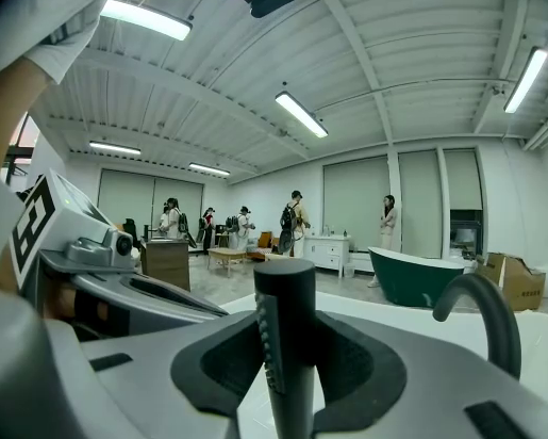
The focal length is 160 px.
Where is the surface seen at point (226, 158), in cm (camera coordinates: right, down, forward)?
(-138.5, -175.7, 443.7)

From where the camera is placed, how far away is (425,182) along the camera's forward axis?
2391 millimetres

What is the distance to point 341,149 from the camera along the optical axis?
334.0cm

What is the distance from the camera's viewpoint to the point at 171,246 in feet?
5.420

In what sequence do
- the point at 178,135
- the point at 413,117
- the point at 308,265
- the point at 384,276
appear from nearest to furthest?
the point at 308,265 < the point at 384,276 < the point at 413,117 < the point at 178,135

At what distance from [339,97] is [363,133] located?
3.870ft

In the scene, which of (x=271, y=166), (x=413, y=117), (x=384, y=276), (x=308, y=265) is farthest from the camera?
(x=271, y=166)

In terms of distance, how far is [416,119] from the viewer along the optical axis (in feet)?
6.570

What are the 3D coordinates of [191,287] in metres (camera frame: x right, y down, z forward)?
(-1.320, 1.040, 2.276)

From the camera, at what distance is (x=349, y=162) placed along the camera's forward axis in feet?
11.496

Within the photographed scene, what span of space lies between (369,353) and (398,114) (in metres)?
3.451

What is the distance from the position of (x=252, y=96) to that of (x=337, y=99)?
4.339 ft

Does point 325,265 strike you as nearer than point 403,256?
No

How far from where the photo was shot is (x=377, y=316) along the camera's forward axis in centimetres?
52.3

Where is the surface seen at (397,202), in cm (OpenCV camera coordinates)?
(249.3, -36.8, 272.3)

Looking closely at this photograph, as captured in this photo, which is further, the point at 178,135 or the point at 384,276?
the point at 178,135

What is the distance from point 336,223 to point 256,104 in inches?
116.46

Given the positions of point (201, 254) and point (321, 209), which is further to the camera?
point (201, 254)

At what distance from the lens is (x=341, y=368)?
0.064m

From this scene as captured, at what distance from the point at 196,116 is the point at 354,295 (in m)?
4.062

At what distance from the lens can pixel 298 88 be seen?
198.5 centimetres

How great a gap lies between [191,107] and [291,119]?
1783 mm

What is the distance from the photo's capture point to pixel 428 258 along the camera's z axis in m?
2.283
